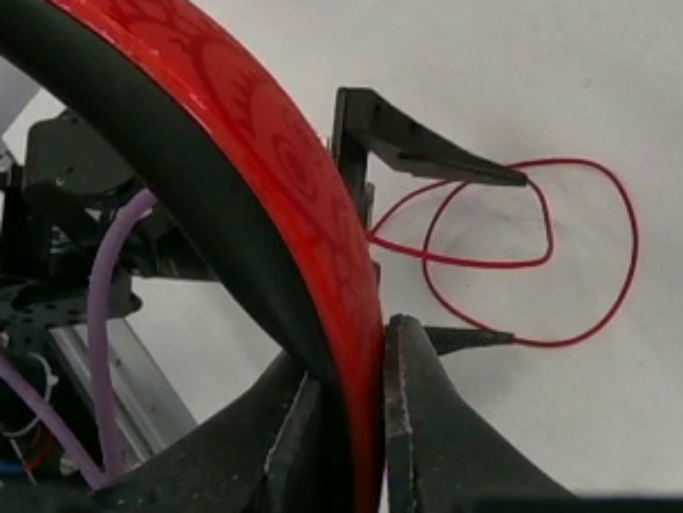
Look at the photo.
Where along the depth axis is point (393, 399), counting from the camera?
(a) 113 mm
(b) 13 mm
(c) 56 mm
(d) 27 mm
a
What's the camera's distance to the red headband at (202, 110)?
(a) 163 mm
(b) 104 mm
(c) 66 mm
b
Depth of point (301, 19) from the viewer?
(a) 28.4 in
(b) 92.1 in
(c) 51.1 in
a
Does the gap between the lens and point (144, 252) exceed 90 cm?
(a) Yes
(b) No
b
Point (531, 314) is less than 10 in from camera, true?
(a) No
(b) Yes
a
